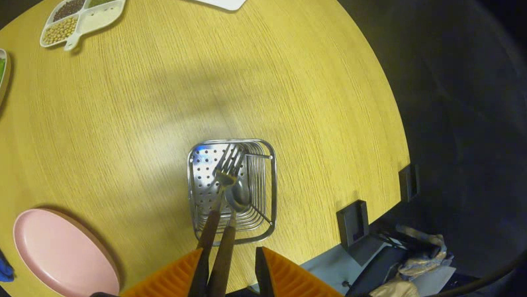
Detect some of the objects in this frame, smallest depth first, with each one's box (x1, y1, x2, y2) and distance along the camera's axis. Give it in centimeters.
metal wire basket: [187, 139, 277, 244]; 27.9 cm
black plastic bracket: [336, 200, 384, 265]; 31.2 cm
black plastic bracket: [399, 164, 419, 202]; 33.9 cm

